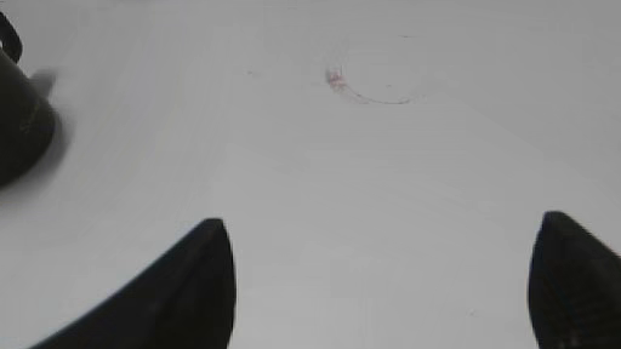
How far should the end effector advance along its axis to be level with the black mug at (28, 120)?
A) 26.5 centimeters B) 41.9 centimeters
A
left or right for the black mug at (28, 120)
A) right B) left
B
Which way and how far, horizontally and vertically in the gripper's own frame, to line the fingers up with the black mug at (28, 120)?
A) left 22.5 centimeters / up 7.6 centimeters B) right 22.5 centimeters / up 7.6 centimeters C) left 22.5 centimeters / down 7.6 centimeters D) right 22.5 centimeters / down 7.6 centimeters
C
